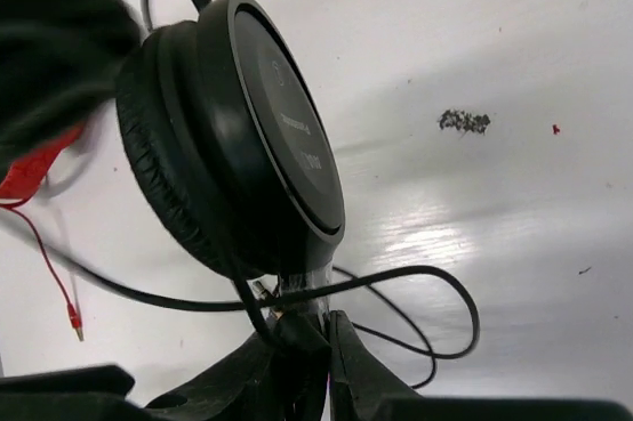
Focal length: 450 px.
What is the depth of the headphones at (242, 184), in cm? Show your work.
Actual size ~ 6.6 cm
Endpoints: (177, 23), (278, 274)
Apparent size = sqrt((278 - 177)**2 + (274 - 23)**2) = 271 px
Distance from the camera = focal length * actual size / apparent size = 450 * 6.6 / 271 = 11.0 cm
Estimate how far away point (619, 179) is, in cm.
22.7
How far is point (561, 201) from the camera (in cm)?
24.0
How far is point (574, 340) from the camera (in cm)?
24.3
